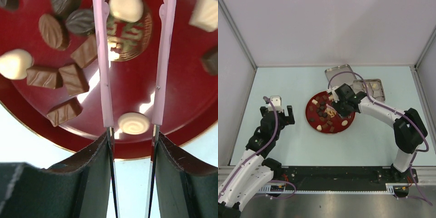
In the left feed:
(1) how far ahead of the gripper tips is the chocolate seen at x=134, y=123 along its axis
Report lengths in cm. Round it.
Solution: 4 cm.
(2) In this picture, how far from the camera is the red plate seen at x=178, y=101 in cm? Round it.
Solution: 22 cm.
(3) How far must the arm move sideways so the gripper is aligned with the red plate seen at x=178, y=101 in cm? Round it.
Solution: Right: 6 cm.
